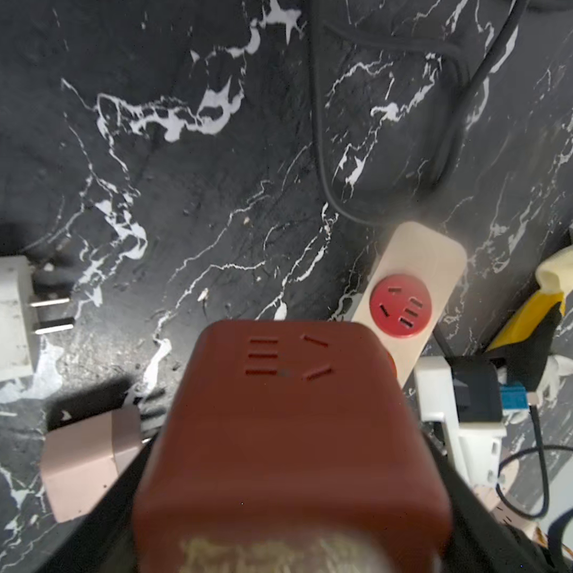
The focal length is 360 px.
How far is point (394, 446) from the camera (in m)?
0.065
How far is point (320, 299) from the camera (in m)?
0.240
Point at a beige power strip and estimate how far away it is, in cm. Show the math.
Pixel: (425, 255)
Edge pixels: (368, 282), (438, 319)
Apparent span = sqrt((438 - 368)^2 + (319 - 282)^2) = 79 px
Real span: about 4.7 cm
Distance = focal length * real span / apparent span = 360 * 4.7 / 79 = 21.4 cm
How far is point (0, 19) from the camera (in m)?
0.126
